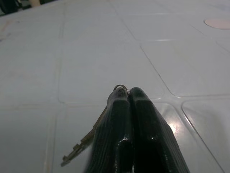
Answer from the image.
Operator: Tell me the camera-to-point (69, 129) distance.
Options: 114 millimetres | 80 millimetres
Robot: 114 millimetres
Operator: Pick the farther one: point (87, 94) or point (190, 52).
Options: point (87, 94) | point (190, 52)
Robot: point (190, 52)
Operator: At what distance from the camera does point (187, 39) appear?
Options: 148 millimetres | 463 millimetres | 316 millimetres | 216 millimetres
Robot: 216 millimetres
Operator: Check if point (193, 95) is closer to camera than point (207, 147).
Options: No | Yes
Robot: No
